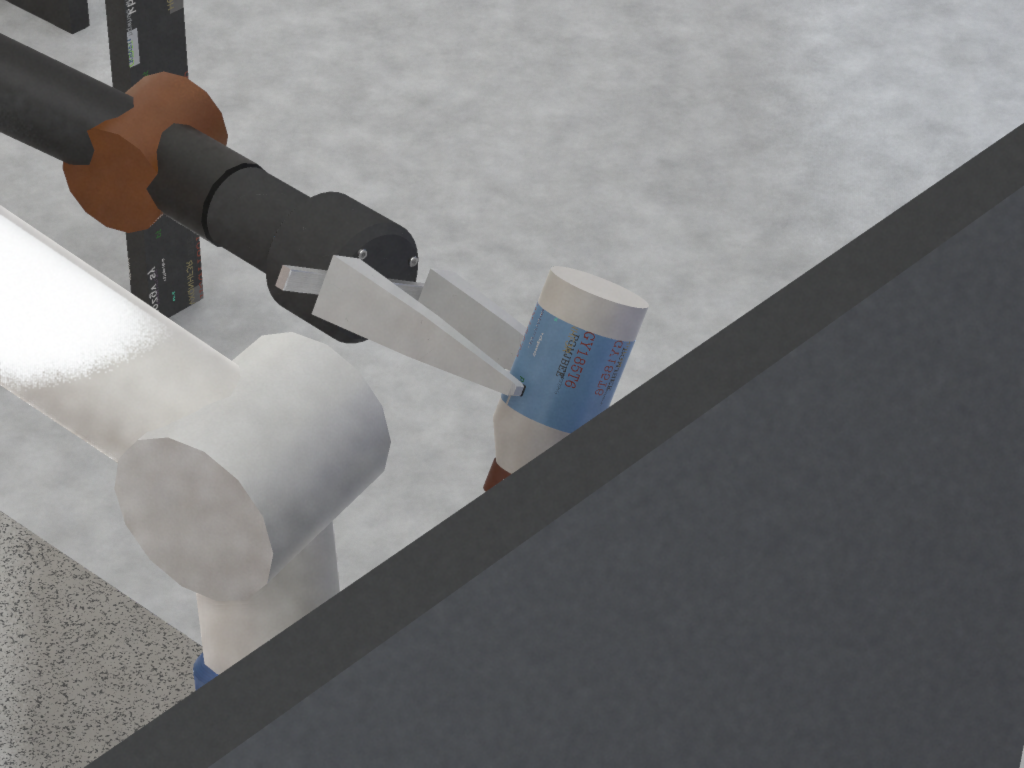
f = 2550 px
Find which of the bottle near (564,365) and the point at (229,255) lies farther from the camera.
Given the bottle near (564,365) and the point at (229,255), the farther one from the lens is the point at (229,255).

I'm wondering how far the bottle near (564,365) is from the point at (120,78). Round it.
Between the point at (120,78) and the bottle near (564,365), the distance is 184 centimeters.

camera to the point at (253,285) distance pls
Round it.
The scene depth at the point at (253,285) is 306 centimeters.

Quick one: depth of the point at (485,397)? Round it.
The picture puts the point at (485,397) at a depth of 289 centimeters.

